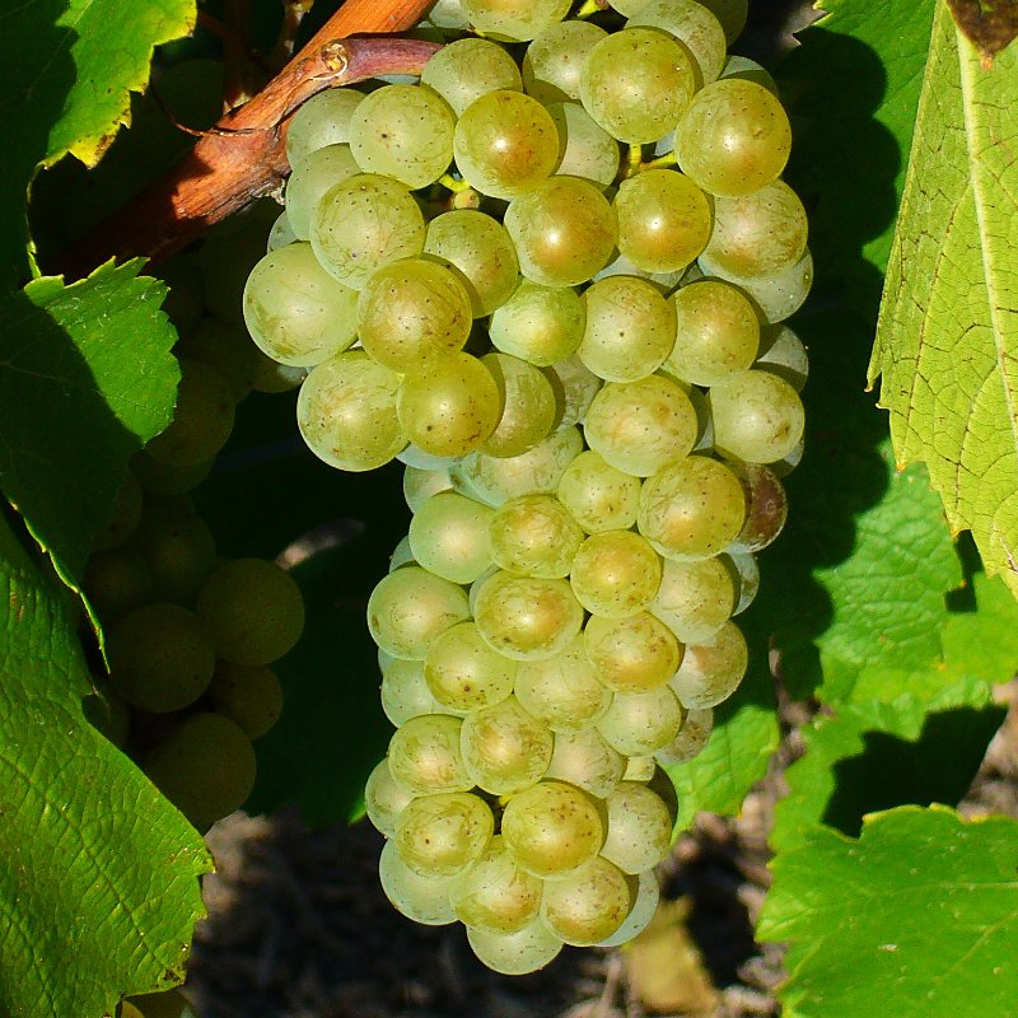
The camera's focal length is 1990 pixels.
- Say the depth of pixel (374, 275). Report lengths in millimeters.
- Approx. 242 mm.
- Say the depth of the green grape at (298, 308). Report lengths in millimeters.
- Approx. 248 mm.
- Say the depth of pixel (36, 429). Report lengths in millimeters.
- Approx. 252 mm.
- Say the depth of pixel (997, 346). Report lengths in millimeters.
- Approx. 255 mm.
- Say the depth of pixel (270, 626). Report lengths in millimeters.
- Approx. 292 mm.
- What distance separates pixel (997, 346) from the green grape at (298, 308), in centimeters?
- Approx. 8.9 cm.
